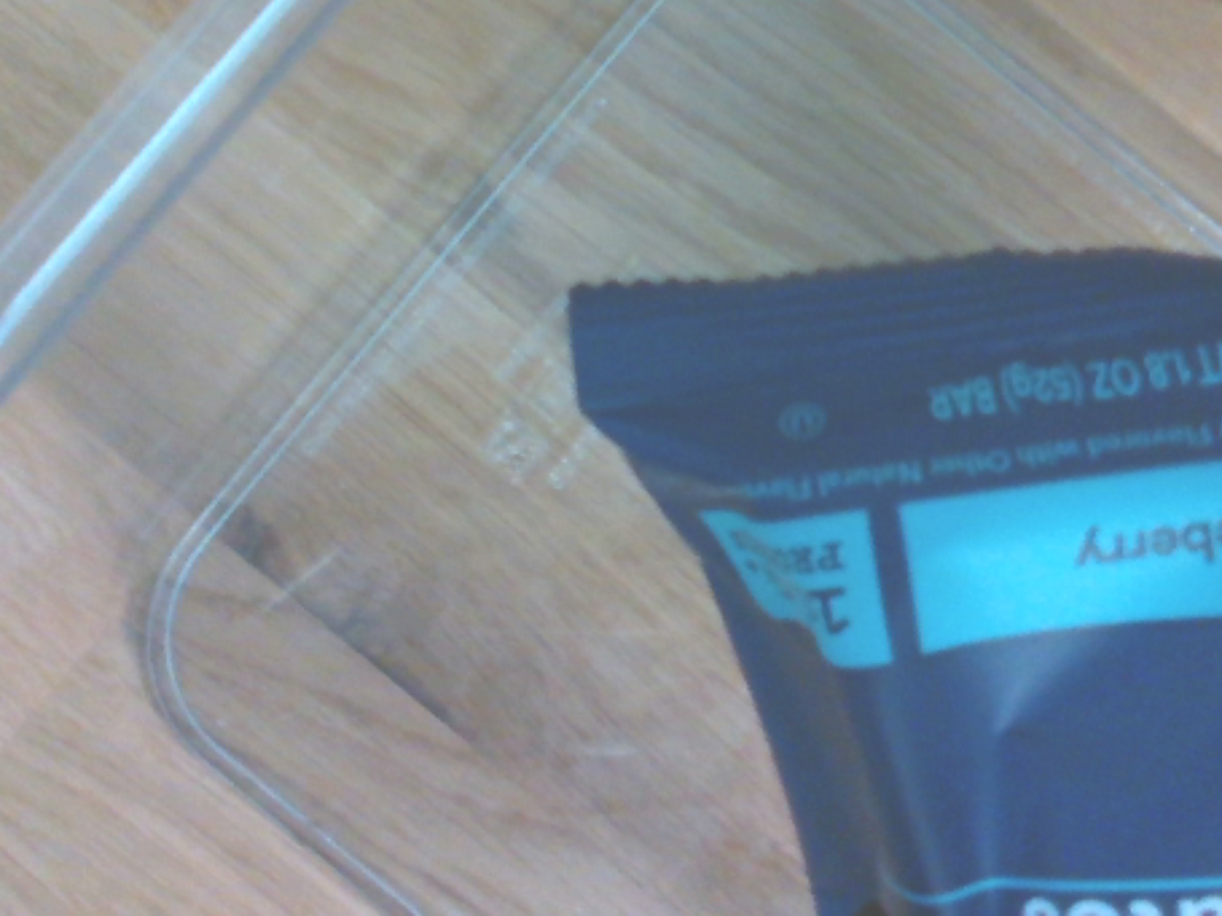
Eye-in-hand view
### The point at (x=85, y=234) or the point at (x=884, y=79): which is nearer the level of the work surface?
The point at (x=884, y=79)

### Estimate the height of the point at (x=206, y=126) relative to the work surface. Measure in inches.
2.9 inches

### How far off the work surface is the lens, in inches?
9.5 inches

